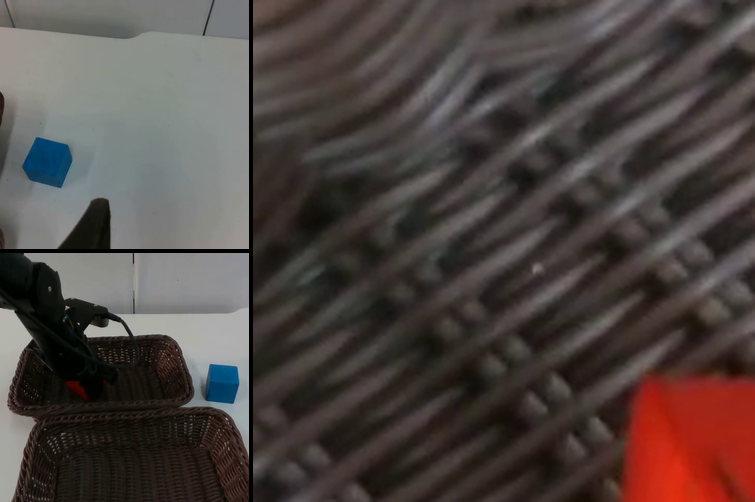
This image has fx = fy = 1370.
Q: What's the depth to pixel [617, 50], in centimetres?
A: Depth: 13.8cm.
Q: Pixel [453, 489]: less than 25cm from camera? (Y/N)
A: Y.
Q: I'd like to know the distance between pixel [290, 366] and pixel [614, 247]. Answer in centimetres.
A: About 3.4cm.
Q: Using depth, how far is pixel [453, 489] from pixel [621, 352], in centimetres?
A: Just about 2.1cm.
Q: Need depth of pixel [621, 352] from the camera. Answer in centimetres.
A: The depth is 13.6cm.
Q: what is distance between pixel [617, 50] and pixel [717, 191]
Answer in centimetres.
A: Straight line: 1.7cm.
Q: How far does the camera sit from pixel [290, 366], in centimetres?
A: Pixel [290, 366] sits about 13.4cm away.
